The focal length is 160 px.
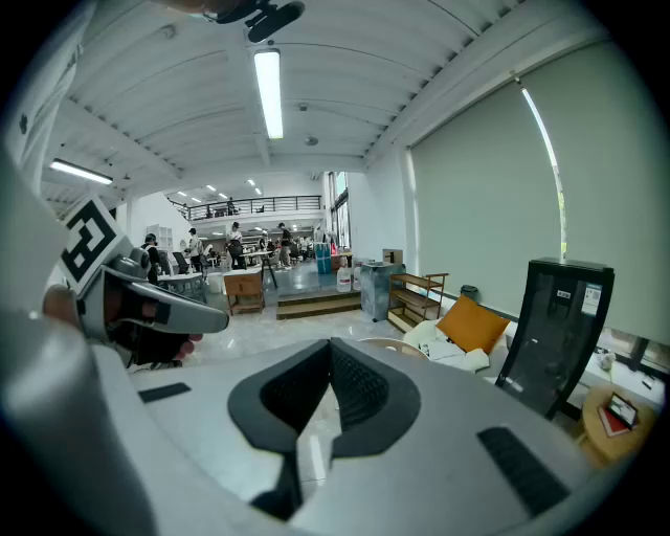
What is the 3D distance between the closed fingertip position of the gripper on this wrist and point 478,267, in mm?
1868

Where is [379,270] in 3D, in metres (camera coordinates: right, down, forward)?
(0.610, 0.092, 2.052)

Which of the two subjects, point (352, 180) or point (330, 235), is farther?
point (330, 235)

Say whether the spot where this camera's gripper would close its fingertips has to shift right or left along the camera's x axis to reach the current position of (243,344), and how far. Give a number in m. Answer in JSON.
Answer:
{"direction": "left", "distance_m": 1.104}

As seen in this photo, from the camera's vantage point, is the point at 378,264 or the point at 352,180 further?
the point at 352,180

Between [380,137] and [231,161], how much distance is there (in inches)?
105.27

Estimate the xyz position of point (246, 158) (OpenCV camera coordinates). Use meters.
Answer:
(-1.606, -1.940, 2.376)

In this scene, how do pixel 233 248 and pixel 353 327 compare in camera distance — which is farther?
pixel 233 248

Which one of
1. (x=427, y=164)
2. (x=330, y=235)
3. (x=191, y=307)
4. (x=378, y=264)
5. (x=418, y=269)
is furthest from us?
(x=330, y=235)

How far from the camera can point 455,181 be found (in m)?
1.371

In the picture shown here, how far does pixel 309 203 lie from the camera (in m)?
5.380

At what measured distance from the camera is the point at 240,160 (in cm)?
236.2

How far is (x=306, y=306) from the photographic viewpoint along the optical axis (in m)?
2.617

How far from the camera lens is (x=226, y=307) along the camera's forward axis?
2623 millimetres

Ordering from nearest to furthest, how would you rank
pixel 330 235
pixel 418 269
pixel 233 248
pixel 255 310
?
pixel 418 269 → pixel 255 310 → pixel 233 248 → pixel 330 235

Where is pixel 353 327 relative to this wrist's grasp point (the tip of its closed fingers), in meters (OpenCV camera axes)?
(0.273, 0.808, 1.936)

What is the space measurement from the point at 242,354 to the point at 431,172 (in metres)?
3.173

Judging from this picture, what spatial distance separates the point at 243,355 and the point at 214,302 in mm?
1841

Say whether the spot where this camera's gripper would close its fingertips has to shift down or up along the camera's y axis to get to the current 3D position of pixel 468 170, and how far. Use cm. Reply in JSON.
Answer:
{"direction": "up", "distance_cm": 101.7}

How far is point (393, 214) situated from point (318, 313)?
6.534ft

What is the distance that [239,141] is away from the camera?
185.6 centimetres

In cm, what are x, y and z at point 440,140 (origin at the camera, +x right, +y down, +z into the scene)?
(128.7, -148.7, 140.0)

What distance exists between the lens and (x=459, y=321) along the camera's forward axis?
1112 mm

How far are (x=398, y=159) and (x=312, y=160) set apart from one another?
1.561m

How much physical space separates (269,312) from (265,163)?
266.6 cm

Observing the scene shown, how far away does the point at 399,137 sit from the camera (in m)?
1.854

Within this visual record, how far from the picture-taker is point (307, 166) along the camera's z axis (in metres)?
2.665
